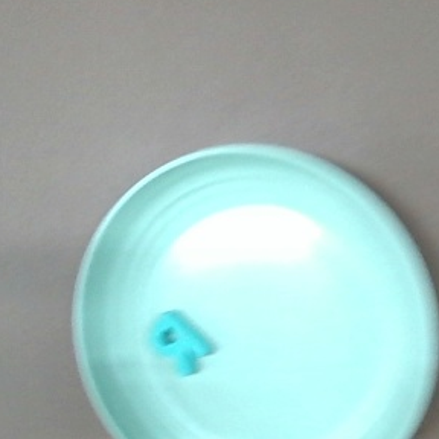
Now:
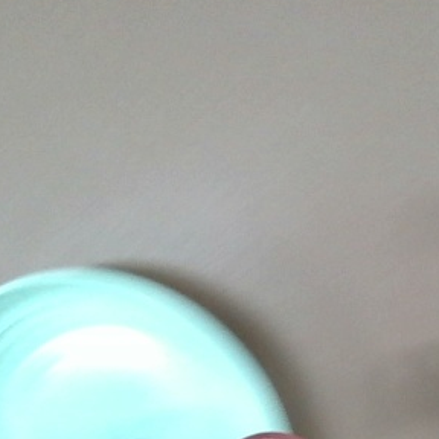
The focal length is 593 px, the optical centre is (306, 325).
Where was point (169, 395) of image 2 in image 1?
[327, 285]
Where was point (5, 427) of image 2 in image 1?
[164, 280]
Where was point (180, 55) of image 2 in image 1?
out of view
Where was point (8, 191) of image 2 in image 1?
[223, 65]
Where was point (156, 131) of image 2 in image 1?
[379, 42]
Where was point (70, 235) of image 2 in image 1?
[272, 119]
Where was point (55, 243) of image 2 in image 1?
[255, 123]
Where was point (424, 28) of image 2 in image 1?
out of view
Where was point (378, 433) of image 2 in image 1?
out of view
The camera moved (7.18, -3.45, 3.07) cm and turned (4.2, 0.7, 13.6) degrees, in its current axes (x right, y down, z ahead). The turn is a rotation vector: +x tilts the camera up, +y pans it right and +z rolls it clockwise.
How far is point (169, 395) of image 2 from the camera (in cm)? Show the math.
In image 1: (327, 285)
Lens distortion: small
With the camera's turn undone = (327, 285) rotated by (-4.2, -0.7, -13.6) degrees = (315, 325)
Disparity in x = 315 - 169 = 146 px
Pixels from centre = 315 - 306 = 9 px
Depth = (focal length * move right - pixels from centre * move ahead) / disparity = (593 * 7.18 - 9 * 3.07) / 146 = (4257.74 - 27.63) / 146 = 4230.11 / 146 = 29.0 cm
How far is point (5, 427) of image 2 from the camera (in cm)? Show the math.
In image 1: (164, 280)
Lens distortion: small
With the camera's turn undone = (164, 280) rotated by (-4.2, -0.7, -13.6) degrees = (155, 359)
Disparity in x = 155 - 5 = 150 px
Pixels from centre = 155 - 306 = -151 px
Depth = (focal length * move right - pixels from centre * move ahead) / disparity = (593 * 7.18 - (-151) * 3.07) / 150 = (4257.74 - (-463.57)) / 150 = 4721.31 / 150 = 31.5 cm
